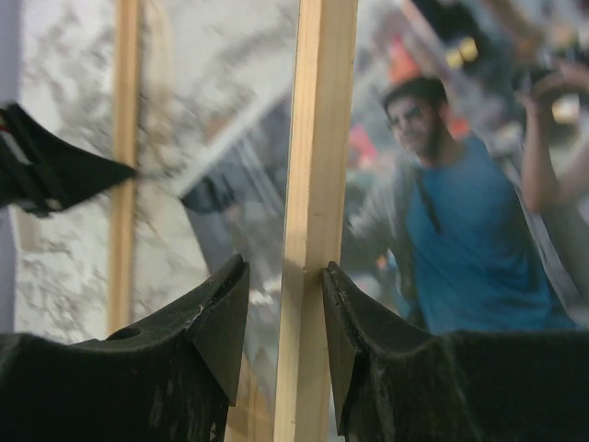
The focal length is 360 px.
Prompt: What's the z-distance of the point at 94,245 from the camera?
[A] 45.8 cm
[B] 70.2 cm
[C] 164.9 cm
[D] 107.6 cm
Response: [A]

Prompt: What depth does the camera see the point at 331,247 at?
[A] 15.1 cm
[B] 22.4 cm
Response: [A]

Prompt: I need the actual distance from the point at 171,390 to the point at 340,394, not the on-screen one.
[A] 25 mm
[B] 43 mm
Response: [B]

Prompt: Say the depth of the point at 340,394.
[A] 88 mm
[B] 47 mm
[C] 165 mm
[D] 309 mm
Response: [A]

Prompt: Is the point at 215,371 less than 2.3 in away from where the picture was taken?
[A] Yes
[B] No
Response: [B]

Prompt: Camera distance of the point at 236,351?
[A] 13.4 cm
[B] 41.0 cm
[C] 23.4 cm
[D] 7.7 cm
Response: [A]

